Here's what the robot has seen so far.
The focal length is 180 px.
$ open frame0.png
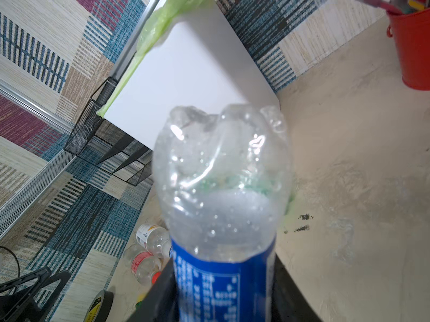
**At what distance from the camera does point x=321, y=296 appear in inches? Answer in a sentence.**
Its depth is about 8.5 inches.

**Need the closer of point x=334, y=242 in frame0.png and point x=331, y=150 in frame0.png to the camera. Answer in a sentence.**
Point x=334, y=242 in frame0.png is the nearer one.

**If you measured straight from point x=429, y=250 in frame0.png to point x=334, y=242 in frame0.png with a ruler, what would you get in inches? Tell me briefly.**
approx 3.4 inches

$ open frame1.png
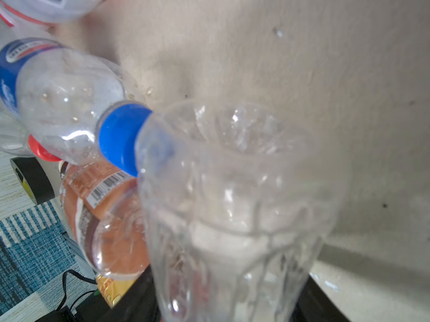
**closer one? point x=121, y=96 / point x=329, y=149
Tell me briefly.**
Point x=329, y=149.

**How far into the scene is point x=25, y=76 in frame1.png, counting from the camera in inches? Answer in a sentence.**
The camera is 3.5 inches from point x=25, y=76 in frame1.png.

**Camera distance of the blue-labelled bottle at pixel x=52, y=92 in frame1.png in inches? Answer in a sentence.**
The blue-labelled bottle at pixel x=52, y=92 in frame1.png sits about 3.4 inches away.

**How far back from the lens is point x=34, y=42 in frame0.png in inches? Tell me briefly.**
Looks like 23.3 inches.

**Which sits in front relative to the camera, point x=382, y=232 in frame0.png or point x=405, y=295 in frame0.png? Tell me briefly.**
Looks like point x=405, y=295 in frame0.png.

